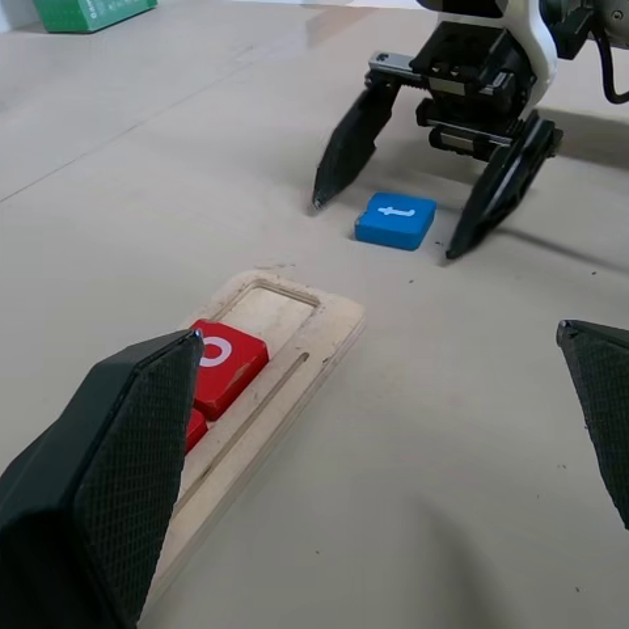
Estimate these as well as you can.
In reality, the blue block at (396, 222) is 31 millimeters wide.
